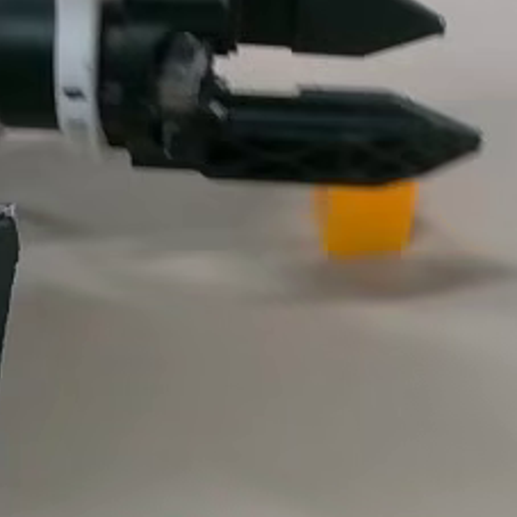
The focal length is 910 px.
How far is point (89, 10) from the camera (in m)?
0.252
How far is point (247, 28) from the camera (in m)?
0.312
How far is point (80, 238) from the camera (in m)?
0.322
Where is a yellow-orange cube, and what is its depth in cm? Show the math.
Pixel: (363, 219)
Endpoints: (320, 223), (413, 216)
Apparent span = √((413 - 320)² + (223 - 216)²) = 93 px
Physical span ≈ 3.2 cm
Depth = focal length · physical span / apparent span = 910 · 3.2 / 93 = 31.3 cm
